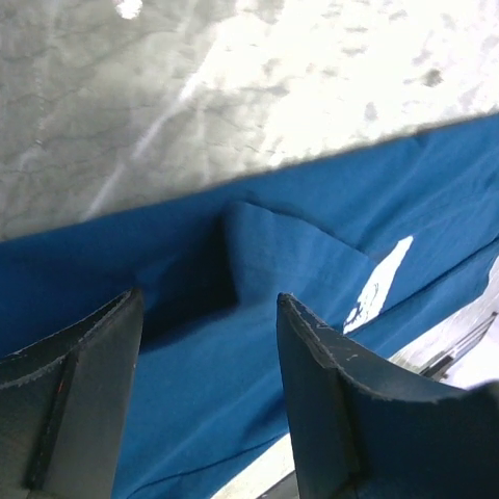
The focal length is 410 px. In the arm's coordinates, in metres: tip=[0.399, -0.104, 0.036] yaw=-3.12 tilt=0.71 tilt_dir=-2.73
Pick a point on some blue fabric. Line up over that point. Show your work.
Blue fabric: pixel (306, 231)
Where the gripper would land: (179, 273)
Gap right in the image: about 0.064 m
Gap up in the image: about -0.001 m
Image right, in the arm's axes = (cos(yaw), sin(yaw)) = (cos(-3.12), sin(-3.12)) = (-1.000, -0.022)
Image up, in the arm's axes = (-sin(yaw), cos(yaw)) = (0.022, -1.000)
Move = gap right * image right + gap up * image up = 0.064 * (-1.000, -0.022) + (-0.001) * (0.022, -1.000) = (-0.064, 0.000) m
Goal = tip + move = (0.399, -0.104) + (-0.064, 0.000) = (0.335, -0.104) m
Distance to move = sqrt((-0.064)^2 + 0.000^2) = 0.064 m
Already lined up (within 0.02 m)? 0.064 >= 0.02, so no
